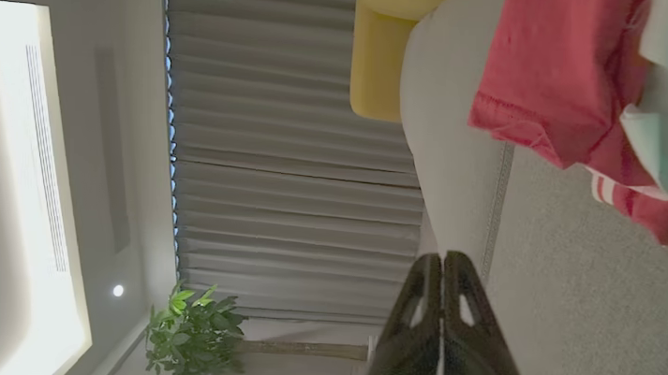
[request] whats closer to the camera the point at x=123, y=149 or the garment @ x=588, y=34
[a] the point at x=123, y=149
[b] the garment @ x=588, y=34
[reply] b
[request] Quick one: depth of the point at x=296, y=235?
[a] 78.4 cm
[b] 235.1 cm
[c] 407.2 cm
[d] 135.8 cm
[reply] c
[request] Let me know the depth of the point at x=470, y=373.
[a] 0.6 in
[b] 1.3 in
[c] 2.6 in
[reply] c
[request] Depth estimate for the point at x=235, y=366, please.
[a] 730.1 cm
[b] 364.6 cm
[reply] b
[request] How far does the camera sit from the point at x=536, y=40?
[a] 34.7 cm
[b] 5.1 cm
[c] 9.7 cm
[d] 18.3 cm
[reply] d
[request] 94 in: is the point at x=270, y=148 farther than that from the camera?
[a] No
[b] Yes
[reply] b
